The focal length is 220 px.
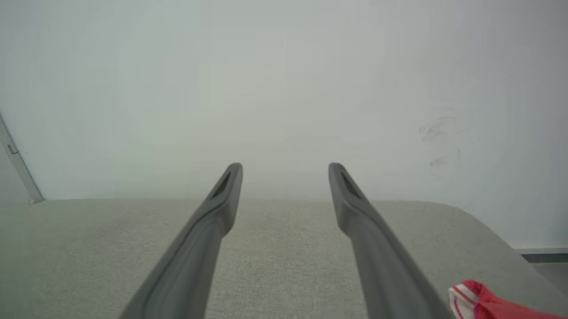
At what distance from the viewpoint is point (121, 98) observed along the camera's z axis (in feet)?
2.01

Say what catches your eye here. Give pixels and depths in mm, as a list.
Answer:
- garment (488, 304): 201 mm

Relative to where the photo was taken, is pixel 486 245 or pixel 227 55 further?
pixel 227 55

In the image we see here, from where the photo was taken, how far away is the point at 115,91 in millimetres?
608

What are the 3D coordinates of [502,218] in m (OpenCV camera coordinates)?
(0.651, 0.182, 0.609)

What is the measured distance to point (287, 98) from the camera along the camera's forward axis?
0.56 meters

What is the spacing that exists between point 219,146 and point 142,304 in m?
0.60

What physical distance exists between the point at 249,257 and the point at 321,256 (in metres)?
0.10

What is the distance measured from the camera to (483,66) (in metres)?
0.48

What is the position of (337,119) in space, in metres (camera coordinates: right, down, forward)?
(0.141, -0.099, 0.563)

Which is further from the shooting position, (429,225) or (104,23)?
(104,23)

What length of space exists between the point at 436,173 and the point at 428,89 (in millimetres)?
229

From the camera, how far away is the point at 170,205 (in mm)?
487

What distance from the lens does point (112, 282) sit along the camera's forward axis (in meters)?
0.29

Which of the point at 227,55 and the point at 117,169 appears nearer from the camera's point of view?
the point at 227,55

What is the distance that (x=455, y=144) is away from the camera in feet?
1.81

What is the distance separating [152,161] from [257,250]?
516mm

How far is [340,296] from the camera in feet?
0.84
